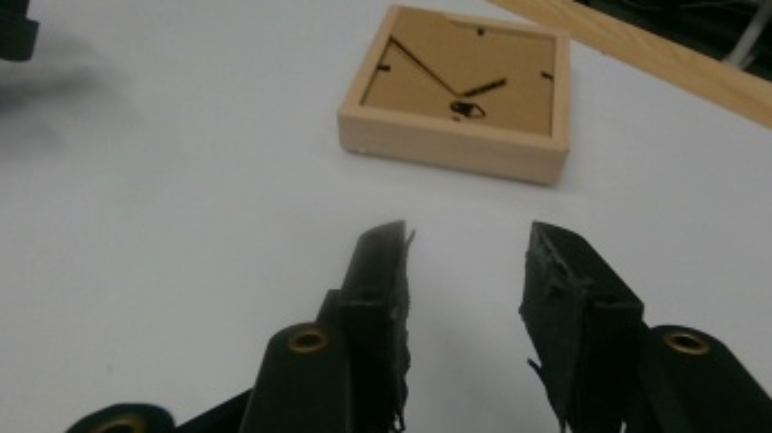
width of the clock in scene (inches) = 4.7
